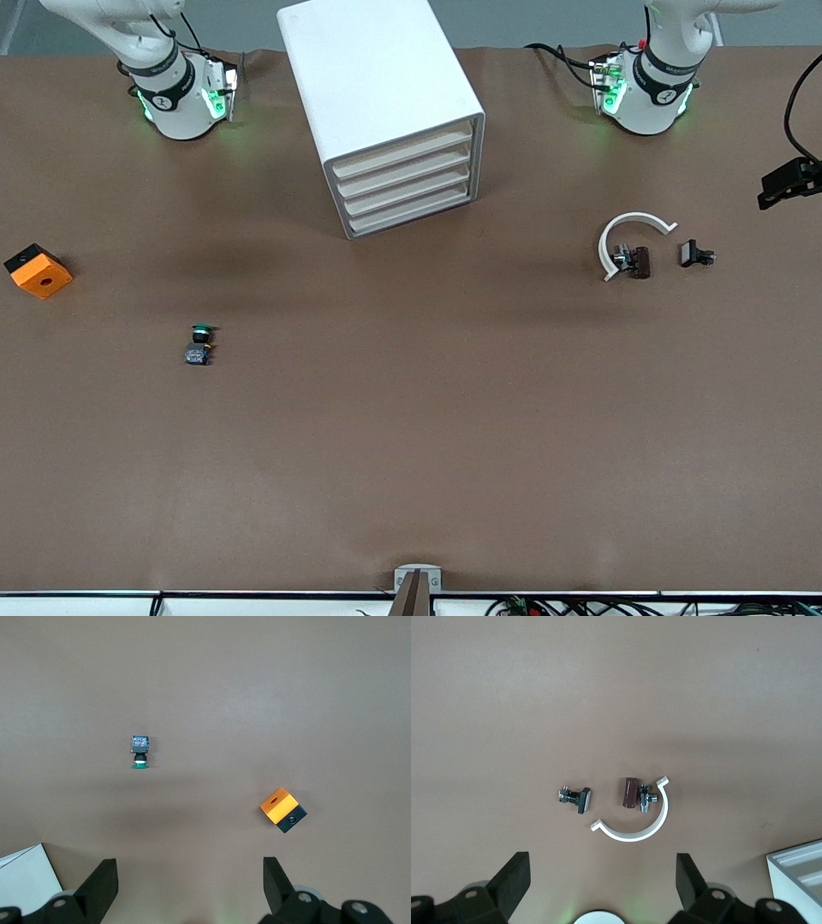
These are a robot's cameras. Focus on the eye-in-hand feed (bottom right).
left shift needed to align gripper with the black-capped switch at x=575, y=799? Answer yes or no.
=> yes
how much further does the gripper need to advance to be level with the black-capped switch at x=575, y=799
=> 36 cm forward.
